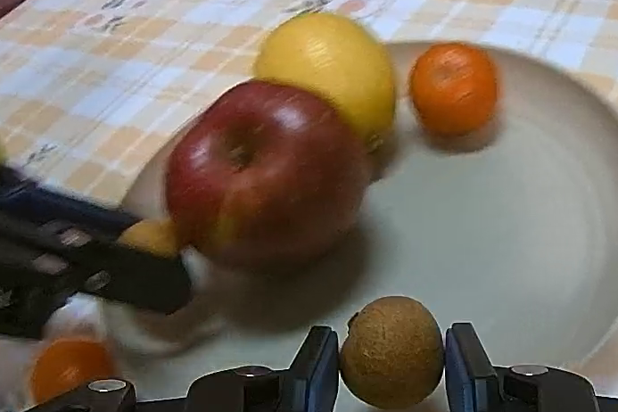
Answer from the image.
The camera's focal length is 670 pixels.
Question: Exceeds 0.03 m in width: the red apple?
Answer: yep

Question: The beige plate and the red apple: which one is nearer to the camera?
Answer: the red apple

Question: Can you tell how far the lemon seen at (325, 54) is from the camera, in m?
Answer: 0.248 m

